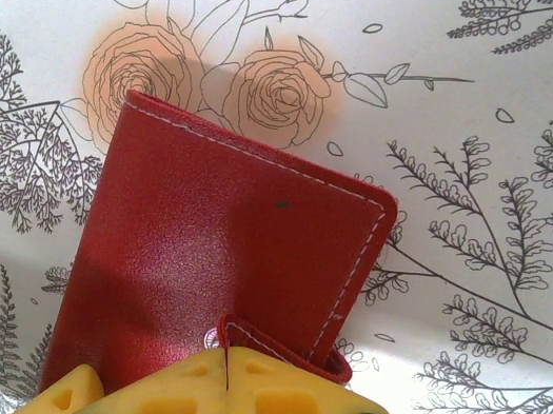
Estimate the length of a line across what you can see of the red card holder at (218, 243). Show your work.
Real span ≈ 7.2 cm
Edges: (81, 238), (345, 316)
Span in the image = sqrt((345 - 81)^2 + (316 - 238)^2) = 275 px
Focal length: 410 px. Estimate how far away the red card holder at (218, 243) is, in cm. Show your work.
Depth = focal length * real span / span in the image = 410 * 7.2 / 275 = 10.7 cm
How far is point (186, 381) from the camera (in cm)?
7.4
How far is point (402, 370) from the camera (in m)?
0.107
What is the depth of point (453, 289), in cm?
10.0
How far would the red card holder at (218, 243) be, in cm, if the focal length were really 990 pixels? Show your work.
Depth = focal length * real span / span in the image = 990 * 7.2 / 275 = 25.9 cm
